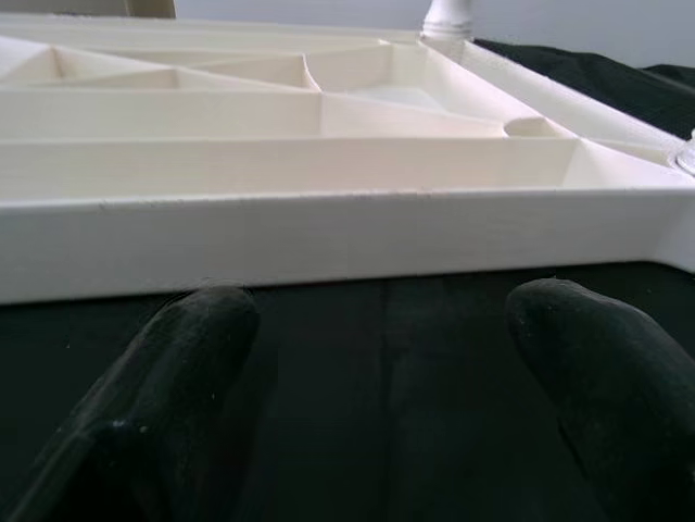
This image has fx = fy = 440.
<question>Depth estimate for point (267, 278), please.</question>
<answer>13.1 cm</answer>
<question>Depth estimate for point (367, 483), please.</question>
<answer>9.0 cm</answer>
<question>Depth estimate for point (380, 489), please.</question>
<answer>8.9 cm</answer>
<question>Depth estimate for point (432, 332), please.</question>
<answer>12.6 cm</answer>
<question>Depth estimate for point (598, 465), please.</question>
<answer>6.8 cm</answer>
